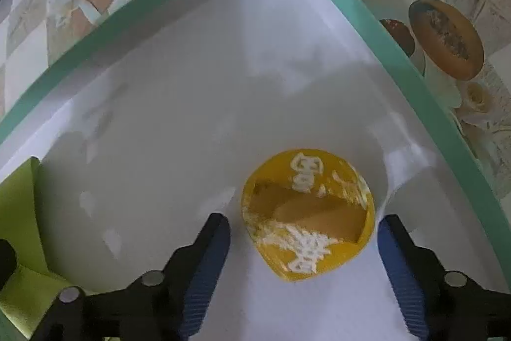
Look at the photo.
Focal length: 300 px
> If the white tray near 250,55 were slid to the round yellow packet, which way would it move in the image, down or up?
Options: down | up
down
> Is the round yellow packet wider than what fits between fingers that open to 10 centimetres?
Options: Yes | No
No
